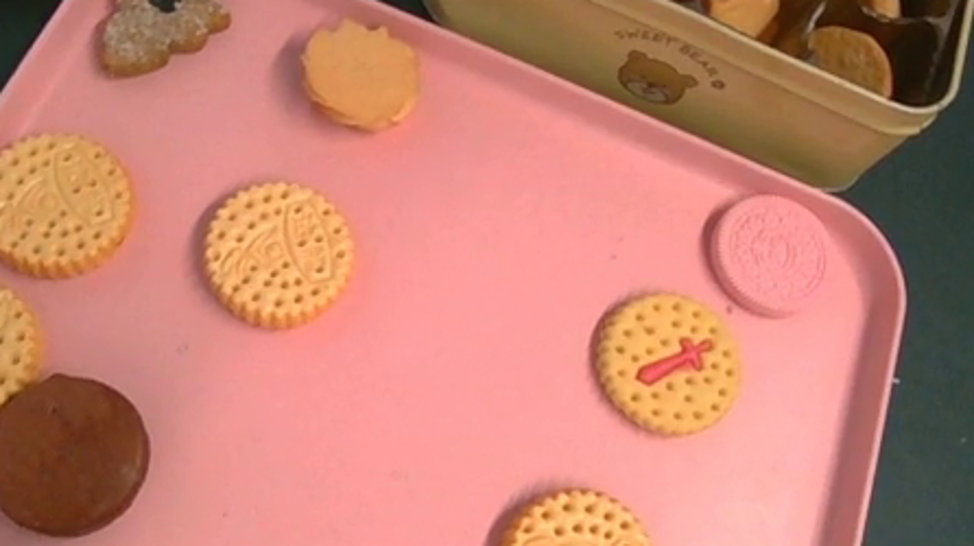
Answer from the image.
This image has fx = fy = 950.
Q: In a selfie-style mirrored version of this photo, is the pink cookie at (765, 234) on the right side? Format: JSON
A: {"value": "no"}
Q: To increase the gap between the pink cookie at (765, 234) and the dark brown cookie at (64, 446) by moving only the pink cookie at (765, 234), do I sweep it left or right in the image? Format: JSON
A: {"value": "right"}
